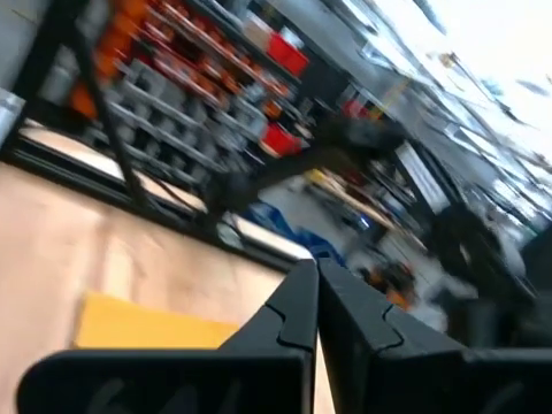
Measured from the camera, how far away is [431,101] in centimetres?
490.0

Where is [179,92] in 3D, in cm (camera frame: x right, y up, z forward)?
(-54.8, 65.3, 212.4)

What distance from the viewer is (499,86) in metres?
4.517

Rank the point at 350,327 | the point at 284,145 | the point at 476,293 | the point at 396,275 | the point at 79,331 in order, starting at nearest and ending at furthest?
the point at 350,327, the point at 476,293, the point at 79,331, the point at 284,145, the point at 396,275

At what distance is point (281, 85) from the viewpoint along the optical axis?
2.233m

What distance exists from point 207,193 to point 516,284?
1.780 feet

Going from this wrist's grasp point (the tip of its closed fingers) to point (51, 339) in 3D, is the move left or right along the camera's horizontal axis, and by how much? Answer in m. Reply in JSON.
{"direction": "left", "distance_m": 0.243}

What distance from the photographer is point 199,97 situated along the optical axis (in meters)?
2.154

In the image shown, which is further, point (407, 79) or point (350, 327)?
point (407, 79)

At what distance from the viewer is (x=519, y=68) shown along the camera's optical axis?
426.5cm

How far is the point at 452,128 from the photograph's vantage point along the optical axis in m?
4.924

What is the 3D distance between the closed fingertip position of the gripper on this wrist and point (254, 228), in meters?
0.836

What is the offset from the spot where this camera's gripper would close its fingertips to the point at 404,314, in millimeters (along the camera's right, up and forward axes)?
(13, -1, -39)

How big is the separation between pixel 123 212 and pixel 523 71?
5.030 metres

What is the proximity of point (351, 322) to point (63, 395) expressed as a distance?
0.049 m

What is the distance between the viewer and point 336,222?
4.789 m

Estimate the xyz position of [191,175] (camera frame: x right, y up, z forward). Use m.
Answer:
(-0.531, 0.199, 2.344)

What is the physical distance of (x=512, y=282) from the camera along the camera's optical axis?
30.1 cm

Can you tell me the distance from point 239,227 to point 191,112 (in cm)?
149.0

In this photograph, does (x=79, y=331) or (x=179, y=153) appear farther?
(x=179, y=153)

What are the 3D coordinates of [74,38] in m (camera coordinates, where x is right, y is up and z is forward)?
(-0.274, 0.229, 0.503)

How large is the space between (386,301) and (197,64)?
2252mm

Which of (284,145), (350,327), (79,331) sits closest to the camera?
(350,327)

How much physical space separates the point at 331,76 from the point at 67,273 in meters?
4.799

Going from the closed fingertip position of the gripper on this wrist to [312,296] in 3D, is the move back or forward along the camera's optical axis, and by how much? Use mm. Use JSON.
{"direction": "back", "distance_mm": 30}

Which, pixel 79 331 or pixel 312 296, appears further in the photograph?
pixel 79 331

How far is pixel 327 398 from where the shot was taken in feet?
1.891
